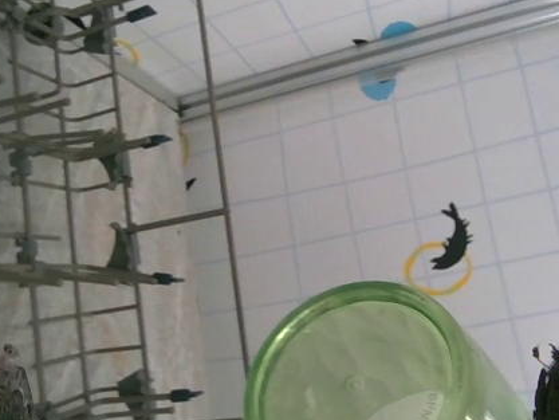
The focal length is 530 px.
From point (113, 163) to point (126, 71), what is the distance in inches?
10.74

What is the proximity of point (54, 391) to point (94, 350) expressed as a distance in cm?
4.1

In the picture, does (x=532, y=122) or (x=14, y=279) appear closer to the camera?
(x=14, y=279)

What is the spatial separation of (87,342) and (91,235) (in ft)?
0.32

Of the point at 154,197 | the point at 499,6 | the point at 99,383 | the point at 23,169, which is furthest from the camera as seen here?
the point at 499,6

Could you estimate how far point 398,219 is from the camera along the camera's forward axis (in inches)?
26.72

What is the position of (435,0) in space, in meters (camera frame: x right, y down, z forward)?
(0.184, -0.247, 0.620)

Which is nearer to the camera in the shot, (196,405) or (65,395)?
(65,395)

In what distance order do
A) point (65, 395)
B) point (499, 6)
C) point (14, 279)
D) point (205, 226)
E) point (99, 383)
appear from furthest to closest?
point (205, 226)
point (499, 6)
point (99, 383)
point (65, 395)
point (14, 279)

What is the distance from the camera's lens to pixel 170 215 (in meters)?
0.64

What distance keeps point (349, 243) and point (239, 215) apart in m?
0.16

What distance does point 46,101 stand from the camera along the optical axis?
1.380 ft

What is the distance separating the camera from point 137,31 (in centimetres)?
59.3

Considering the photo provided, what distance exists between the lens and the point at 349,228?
27.42 inches

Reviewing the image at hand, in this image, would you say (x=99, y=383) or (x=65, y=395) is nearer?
(x=65, y=395)

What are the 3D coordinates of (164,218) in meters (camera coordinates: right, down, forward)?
(-0.136, 0.009, 0.620)

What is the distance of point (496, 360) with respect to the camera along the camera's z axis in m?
0.62

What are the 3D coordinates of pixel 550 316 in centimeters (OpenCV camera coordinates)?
(31.7, 12.4, 61.0)

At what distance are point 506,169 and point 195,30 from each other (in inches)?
16.20

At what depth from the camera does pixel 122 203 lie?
1.775 feet

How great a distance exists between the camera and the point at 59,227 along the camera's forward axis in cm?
42.6

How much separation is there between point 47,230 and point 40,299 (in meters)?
0.05

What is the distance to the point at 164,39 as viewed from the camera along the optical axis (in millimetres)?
619
